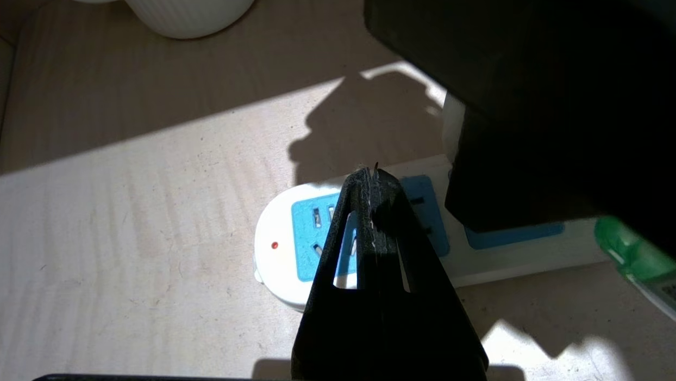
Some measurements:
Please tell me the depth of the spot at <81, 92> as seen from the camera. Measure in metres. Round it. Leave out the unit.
0.24

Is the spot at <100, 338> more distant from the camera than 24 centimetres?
No

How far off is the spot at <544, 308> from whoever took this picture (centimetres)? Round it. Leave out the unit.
15

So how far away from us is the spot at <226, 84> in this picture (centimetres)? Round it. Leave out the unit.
22

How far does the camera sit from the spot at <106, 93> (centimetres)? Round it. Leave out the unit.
23

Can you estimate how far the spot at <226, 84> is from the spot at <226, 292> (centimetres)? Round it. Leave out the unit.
13

